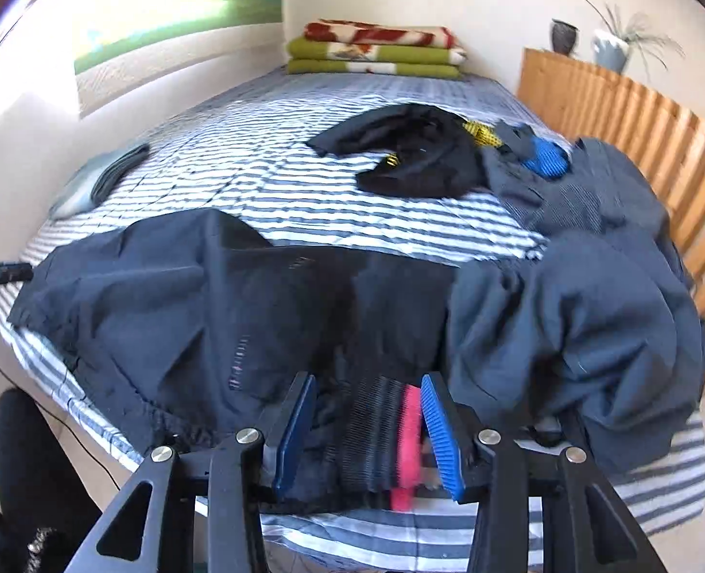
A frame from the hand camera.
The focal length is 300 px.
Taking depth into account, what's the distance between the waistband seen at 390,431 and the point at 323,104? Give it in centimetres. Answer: Just about 77.4 centimetres.
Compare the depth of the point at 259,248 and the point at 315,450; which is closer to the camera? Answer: It's the point at 315,450.
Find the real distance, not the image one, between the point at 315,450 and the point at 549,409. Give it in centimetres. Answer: I'd say 14.1 centimetres.
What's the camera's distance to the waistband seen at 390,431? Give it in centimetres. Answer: Roughly 14.5 centimetres from the viewpoint.
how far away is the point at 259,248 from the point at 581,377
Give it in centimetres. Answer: It comes to 24.9 centimetres.
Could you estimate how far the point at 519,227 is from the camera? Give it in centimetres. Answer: Depth: 30.7 centimetres.
